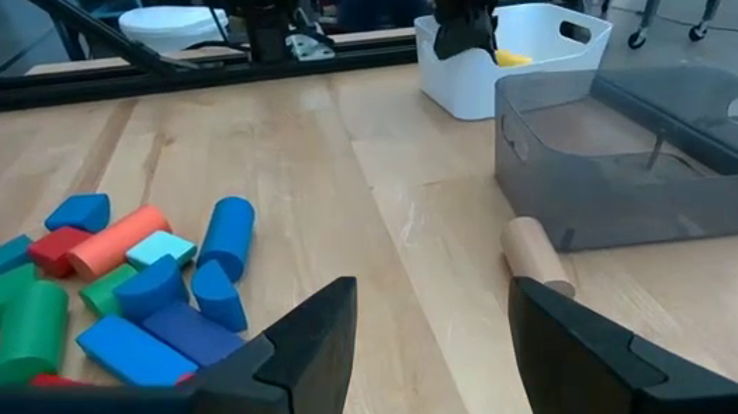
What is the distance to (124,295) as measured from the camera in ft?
0.866

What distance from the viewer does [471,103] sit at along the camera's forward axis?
48.0cm

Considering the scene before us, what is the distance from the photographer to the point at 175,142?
0.487 meters

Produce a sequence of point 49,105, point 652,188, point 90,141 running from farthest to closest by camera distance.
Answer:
point 49,105
point 90,141
point 652,188

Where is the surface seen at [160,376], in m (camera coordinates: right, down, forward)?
(-0.108, 0.089, 0.239)

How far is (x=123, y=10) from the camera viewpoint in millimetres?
2289

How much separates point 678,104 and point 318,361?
46.7cm

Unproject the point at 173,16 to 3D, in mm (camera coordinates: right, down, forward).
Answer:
(-809, -792, 1923)

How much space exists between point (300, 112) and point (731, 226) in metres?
0.424

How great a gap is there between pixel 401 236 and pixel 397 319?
0.081m

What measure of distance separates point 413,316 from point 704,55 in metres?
3.608

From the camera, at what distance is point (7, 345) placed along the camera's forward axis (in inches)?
9.58

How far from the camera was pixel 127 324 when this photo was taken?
26.7 centimetres

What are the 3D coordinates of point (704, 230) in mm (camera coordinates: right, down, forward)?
(240, 17, 312)

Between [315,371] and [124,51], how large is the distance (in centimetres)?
61.9

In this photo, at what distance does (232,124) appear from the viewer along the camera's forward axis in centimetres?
51.7

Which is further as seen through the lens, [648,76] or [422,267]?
[648,76]

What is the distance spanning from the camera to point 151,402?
0.036 m

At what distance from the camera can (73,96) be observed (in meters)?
0.583

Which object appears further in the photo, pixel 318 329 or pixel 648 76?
pixel 648 76

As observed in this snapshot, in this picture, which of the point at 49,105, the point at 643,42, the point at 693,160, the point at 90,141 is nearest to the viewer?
the point at 693,160

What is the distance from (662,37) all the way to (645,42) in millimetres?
232
